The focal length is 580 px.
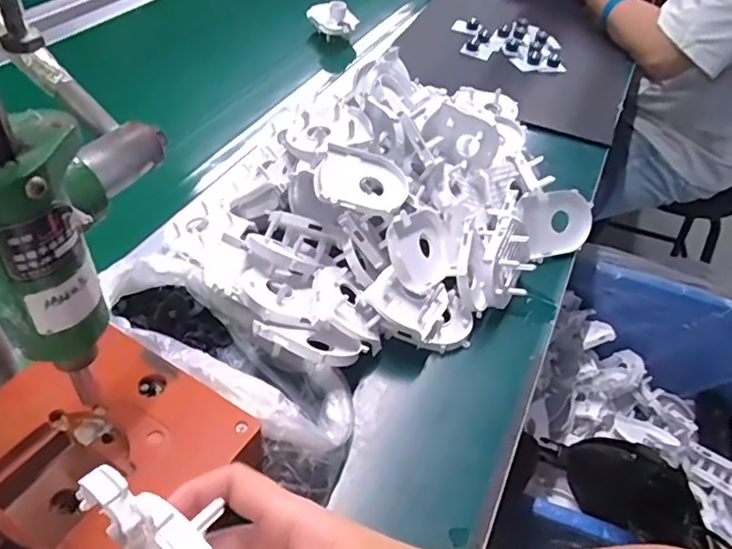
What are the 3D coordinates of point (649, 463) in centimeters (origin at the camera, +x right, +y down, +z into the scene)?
(25.1, 16.7, 50.8)

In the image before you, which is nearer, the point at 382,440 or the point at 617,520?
the point at 382,440

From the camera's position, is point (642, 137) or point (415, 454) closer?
point (415, 454)

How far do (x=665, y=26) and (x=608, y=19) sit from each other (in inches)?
5.53

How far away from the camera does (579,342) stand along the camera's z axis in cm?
81.2

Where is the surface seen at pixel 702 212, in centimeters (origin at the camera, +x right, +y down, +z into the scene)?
(67.5, -12.5, 115.2)

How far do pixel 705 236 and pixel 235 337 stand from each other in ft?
3.49

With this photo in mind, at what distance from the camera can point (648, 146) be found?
41.86 inches

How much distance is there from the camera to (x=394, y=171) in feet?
1.75

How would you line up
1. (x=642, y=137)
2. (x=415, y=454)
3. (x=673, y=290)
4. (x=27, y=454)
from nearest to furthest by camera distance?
(x=27, y=454)
(x=415, y=454)
(x=673, y=290)
(x=642, y=137)

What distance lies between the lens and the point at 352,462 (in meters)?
0.43

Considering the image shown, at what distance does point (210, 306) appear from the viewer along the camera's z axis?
486mm

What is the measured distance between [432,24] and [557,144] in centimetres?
32.7

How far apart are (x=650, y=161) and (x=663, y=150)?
4.6 cm

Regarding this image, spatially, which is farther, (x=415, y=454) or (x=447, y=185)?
(x=447, y=185)

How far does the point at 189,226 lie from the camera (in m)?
0.56

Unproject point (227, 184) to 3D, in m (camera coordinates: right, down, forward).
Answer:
(-0.137, -0.089, 0.571)

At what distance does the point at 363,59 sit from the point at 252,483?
32.59 inches

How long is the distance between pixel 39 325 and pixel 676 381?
2.878ft

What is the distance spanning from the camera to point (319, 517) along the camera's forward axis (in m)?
0.26

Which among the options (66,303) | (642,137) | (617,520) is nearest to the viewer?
(66,303)

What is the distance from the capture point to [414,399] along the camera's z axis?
46.3 centimetres

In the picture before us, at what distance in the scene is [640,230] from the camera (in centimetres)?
149.4
